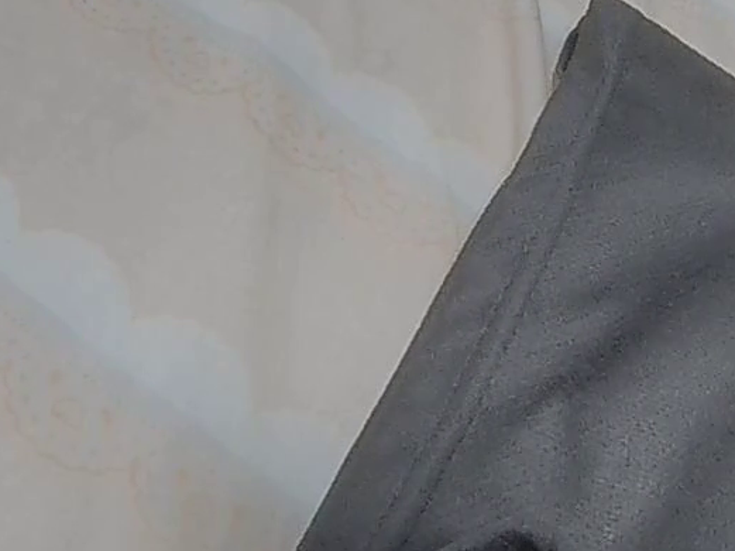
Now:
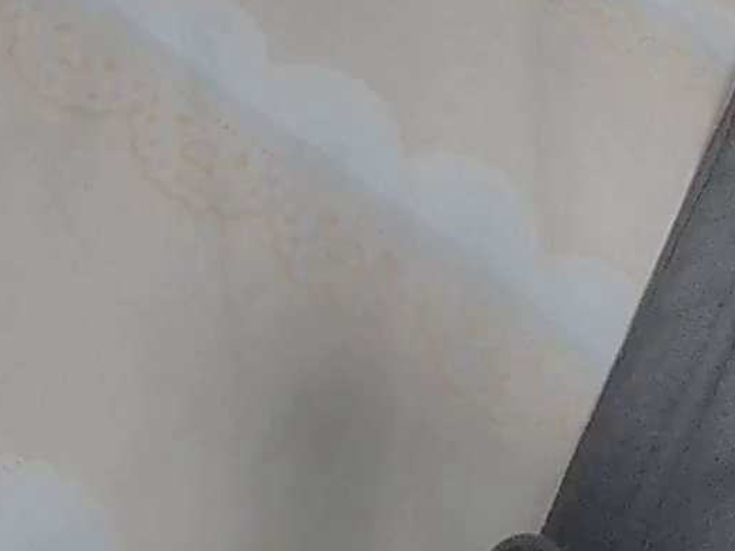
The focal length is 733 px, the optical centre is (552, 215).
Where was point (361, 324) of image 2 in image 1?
[80, 473]
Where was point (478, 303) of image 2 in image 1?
[187, 455]
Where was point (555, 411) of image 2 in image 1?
out of view
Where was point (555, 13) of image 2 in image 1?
[295, 174]
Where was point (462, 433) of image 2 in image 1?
out of view
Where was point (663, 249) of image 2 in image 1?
[377, 402]
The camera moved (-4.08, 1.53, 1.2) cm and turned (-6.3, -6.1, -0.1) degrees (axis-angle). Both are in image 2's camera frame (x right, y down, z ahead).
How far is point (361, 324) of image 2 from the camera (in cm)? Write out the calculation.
In image 1: (80, 473)
Lens distortion: too large to triangulate
Depth ~ 11.2 cm
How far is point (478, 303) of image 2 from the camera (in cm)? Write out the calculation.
In image 1: (187, 455)
Lens distortion: too large to triangulate
Depth ~ 12.0 cm
